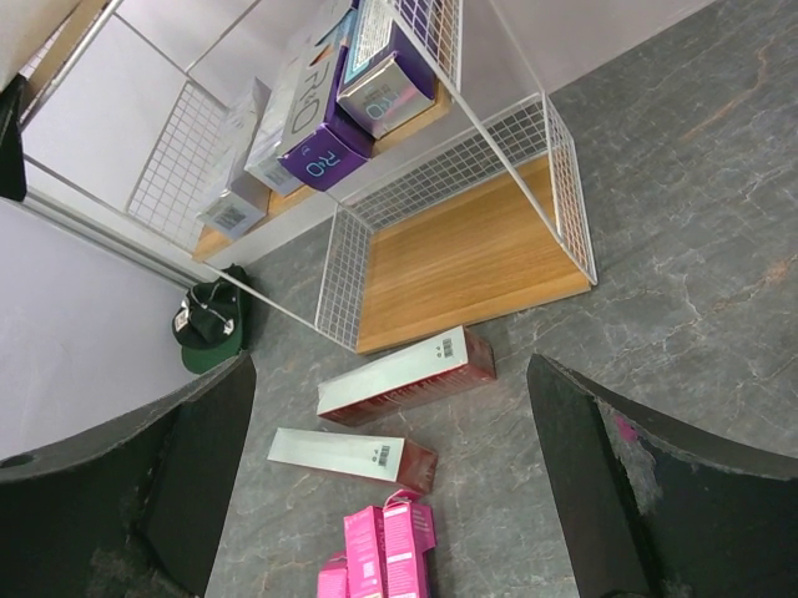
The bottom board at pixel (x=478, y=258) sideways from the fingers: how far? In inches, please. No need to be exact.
4 to the right
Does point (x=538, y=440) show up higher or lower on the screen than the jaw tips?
Lower
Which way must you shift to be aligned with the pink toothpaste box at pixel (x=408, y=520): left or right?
right
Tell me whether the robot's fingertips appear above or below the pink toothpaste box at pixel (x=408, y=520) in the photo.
Above
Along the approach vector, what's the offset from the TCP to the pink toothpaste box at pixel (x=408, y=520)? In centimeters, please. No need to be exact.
5
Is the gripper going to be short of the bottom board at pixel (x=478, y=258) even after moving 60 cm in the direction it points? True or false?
False
